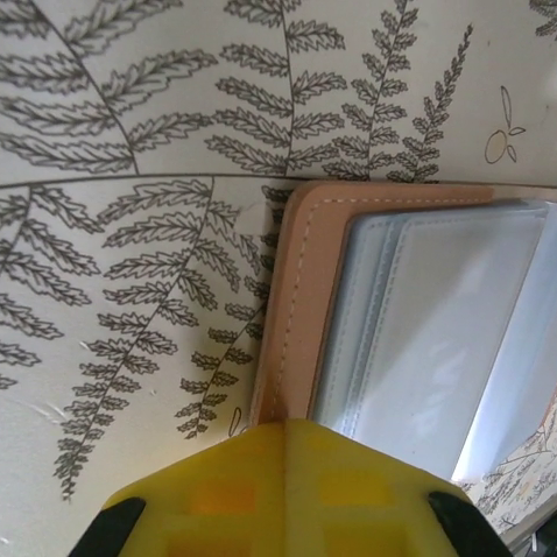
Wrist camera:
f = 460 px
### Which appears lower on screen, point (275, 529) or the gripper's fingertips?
point (275, 529)

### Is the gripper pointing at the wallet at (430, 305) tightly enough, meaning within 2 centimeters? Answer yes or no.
no

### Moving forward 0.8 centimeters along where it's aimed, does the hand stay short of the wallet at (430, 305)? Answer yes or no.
yes

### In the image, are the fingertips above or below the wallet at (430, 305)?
below

